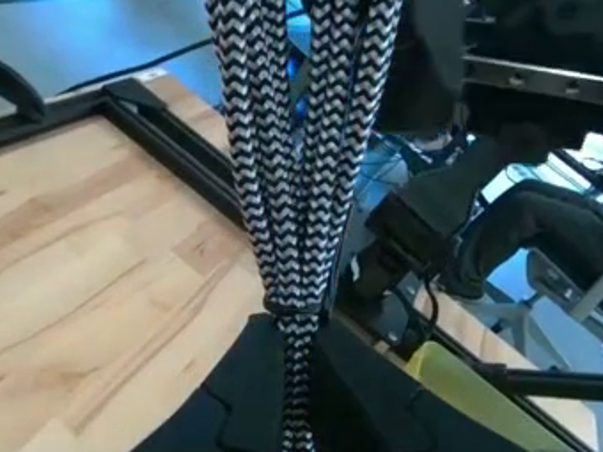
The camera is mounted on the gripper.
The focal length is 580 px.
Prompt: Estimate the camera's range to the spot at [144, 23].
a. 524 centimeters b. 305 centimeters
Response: b. 305 centimeters

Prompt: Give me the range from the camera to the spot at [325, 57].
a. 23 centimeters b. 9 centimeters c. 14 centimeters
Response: b. 9 centimeters

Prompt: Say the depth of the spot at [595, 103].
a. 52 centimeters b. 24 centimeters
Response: b. 24 centimeters

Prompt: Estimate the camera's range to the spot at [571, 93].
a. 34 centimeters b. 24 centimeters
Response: b. 24 centimeters

